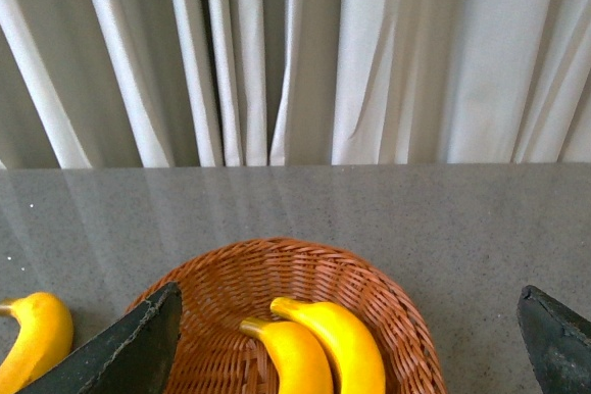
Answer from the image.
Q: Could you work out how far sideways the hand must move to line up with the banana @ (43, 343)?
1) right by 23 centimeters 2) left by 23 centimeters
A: 2
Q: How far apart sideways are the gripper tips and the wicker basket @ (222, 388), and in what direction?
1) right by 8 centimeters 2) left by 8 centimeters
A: 2
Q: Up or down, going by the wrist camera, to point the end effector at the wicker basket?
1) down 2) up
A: 1
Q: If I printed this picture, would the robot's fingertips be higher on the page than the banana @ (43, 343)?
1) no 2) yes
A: 2
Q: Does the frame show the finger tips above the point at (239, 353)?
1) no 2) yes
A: 2
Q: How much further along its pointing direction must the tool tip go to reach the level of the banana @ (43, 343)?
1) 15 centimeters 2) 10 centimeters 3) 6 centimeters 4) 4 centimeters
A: 1
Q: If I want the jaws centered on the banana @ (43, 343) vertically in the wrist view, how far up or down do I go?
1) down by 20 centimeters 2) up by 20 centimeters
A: 1
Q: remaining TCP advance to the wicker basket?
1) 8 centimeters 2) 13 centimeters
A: 2
